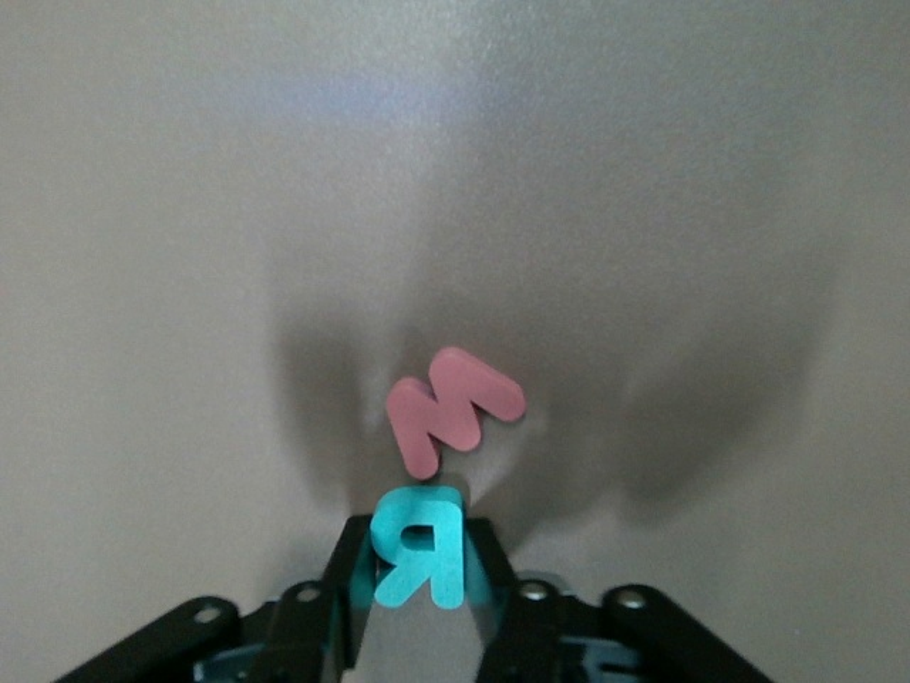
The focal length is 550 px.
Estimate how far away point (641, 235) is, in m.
0.13
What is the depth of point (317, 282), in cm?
13.9
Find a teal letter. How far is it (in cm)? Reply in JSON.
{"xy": [418, 520], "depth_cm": 14.3}
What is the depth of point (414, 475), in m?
0.14
